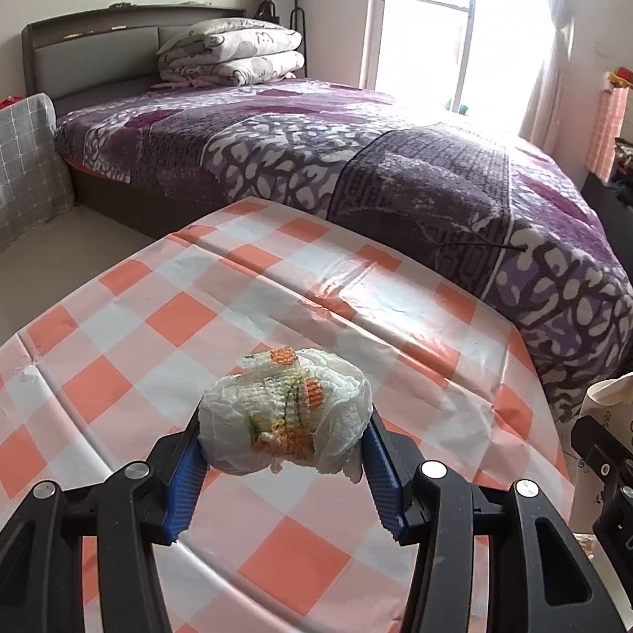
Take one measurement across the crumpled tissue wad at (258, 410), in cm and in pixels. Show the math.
Actual span ≈ 5.1 cm
Opposite edges: (198, 407), (369, 416)
Span in pixels = √((369 - 198)² + (416 - 407)²) = 171 px
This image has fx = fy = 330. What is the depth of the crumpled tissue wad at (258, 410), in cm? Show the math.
Distance = focal length · actual span / span in pixels = 330 · 5.1 / 171 = 9.8 cm
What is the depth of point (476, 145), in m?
0.663
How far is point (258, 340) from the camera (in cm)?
30.8
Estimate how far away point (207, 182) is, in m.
0.584
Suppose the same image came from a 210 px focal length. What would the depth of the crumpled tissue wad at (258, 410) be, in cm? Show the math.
Distance = focal length · actual span / span in pixels = 210 · 5.1 / 171 = 6.3 cm
